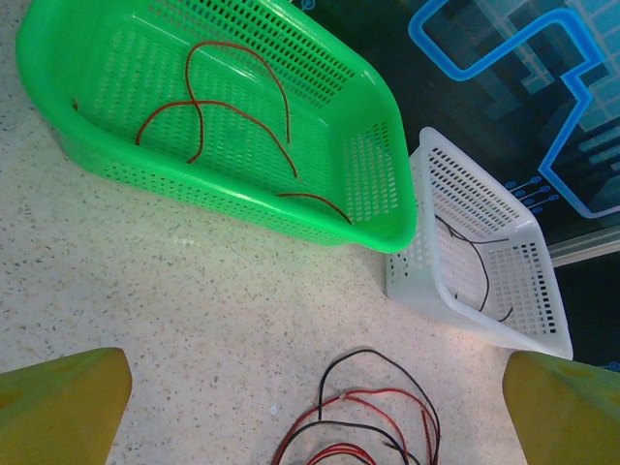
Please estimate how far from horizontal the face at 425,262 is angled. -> 66°
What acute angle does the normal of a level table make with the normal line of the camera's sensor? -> 45°
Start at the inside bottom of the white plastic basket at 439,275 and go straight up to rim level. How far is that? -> 9.9 centimetres
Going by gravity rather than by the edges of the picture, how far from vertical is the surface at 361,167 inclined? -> 14°
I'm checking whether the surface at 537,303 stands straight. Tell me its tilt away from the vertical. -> 14°
